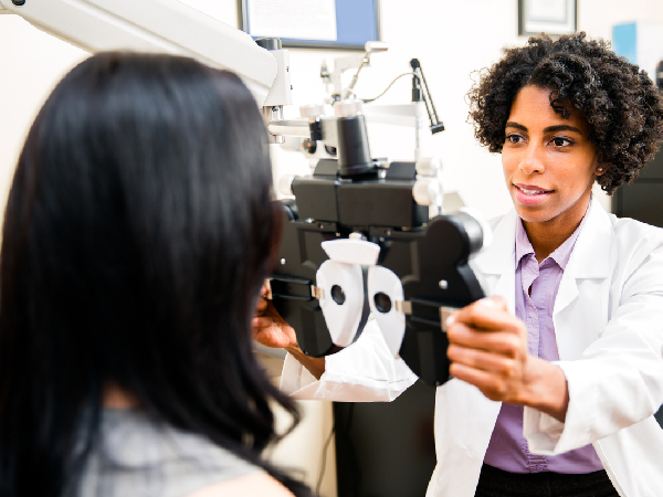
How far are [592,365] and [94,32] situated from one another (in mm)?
768

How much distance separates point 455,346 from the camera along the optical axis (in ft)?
1.96

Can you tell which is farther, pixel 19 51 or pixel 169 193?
pixel 19 51

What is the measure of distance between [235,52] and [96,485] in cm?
55

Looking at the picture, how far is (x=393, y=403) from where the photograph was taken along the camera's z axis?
169cm

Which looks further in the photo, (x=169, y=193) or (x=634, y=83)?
(x=634, y=83)

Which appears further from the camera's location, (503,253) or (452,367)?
(503,253)

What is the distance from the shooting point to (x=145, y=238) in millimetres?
473

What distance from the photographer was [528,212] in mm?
1143

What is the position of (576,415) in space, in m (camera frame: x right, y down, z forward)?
(0.30, 0.20, 0.72)

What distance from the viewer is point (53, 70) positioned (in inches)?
50.9

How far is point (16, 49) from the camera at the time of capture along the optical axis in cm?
123

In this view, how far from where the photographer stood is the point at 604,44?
1257 millimetres

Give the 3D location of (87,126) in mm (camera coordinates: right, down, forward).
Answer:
(-189, -95, 468)

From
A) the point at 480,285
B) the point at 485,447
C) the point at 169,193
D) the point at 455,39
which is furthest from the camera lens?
the point at 455,39

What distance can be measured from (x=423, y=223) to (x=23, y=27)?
3.43ft

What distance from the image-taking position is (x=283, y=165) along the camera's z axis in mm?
1683

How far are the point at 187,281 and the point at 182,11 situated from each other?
17.7 inches

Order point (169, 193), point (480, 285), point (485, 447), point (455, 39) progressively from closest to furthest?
point (169, 193), point (480, 285), point (485, 447), point (455, 39)

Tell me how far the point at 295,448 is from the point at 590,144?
1.21m

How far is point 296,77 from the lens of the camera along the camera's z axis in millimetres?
1662

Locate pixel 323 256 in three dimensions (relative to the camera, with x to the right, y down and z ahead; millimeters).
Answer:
(-10, 10, 709)

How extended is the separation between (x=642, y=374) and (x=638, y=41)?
7.79ft
